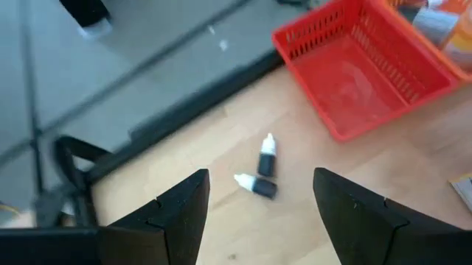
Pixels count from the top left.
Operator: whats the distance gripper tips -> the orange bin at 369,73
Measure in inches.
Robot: 9.6 in
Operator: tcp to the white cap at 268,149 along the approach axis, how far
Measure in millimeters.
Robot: 150 mm
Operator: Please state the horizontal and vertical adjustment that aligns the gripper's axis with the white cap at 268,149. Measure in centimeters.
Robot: 2.3 cm to the right, 5.2 cm down
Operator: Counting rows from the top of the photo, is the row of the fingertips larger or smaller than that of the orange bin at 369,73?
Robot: larger
